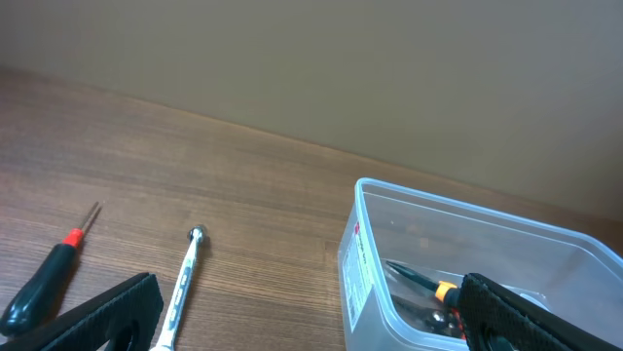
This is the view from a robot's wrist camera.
1. In the horizontal range covered by the wrench at 198,232 and the screwdriver at 29,308, is the wrench at 198,232 at the left or right end?
right
2. Sweeping the screwdriver at 29,308 farther from the wrench at 198,232: fingers go on which side of the screwdriver at 29,308, right or left, in the camera view?
right
3. If someone said the wrench at 198,232 is farther from the camera than the screwdriver at 29,308, would they be wrong or right?
right
4. Suppose the planner mirrors the frame horizontally. Which side, left or right, holds the container at 451,238?
left
5. Suppose someone stood far beyond both objects, looking straight back toward the camera. Which would be farther from them, the wrench at 198,232 or the screwdriver at 29,308?
the screwdriver
